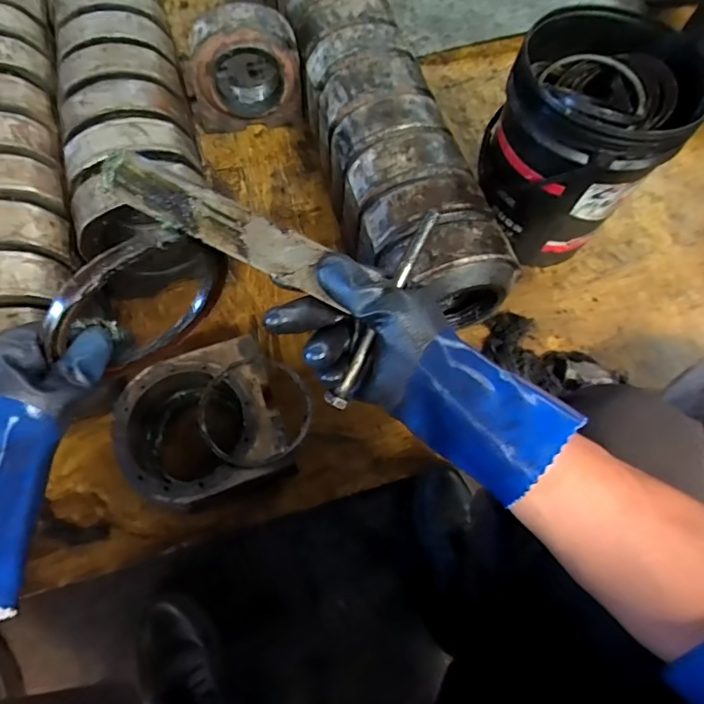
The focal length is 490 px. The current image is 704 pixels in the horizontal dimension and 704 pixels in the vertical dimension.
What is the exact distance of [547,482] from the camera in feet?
1.040

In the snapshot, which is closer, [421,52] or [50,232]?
[50,232]

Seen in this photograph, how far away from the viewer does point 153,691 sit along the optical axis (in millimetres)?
654

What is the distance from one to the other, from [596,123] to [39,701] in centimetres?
92.2

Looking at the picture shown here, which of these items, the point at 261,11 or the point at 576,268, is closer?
the point at 261,11

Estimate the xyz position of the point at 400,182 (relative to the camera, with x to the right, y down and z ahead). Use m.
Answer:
(0.084, -0.290, 0.825)

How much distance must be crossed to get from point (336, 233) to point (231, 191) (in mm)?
268

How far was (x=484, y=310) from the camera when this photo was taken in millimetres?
880

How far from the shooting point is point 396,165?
0.827 metres

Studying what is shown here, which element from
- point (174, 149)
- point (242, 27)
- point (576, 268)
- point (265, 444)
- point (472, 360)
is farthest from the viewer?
point (576, 268)

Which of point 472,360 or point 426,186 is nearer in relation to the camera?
point 472,360

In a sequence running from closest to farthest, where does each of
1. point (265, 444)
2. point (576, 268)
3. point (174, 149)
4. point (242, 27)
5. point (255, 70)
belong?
point (265, 444)
point (174, 149)
point (242, 27)
point (576, 268)
point (255, 70)

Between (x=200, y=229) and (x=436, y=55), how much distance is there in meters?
1.302

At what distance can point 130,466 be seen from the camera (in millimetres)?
719

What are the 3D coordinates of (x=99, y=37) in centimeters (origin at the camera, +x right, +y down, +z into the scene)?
(-47.9, -59.7, 90.9)

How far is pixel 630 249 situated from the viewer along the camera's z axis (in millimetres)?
1157

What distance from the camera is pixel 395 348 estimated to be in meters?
0.317

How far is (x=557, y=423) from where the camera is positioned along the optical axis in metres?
0.289

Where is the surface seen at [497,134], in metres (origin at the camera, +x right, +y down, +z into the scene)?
(0.278, -0.414, 0.915)

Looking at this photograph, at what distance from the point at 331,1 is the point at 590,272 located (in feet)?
2.656

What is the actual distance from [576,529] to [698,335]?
1019 millimetres

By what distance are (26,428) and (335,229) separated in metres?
0.845

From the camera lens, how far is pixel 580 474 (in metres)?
0.315
